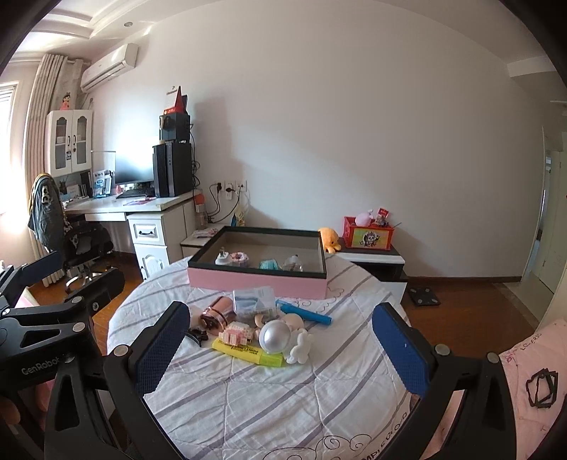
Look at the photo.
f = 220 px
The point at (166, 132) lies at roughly 1.19 m from the camera.
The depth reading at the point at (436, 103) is 1.15 m.
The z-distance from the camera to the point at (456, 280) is 1.63 m.
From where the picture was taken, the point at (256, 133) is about 1.42 m away.
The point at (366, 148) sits 1.38 m from the camera.
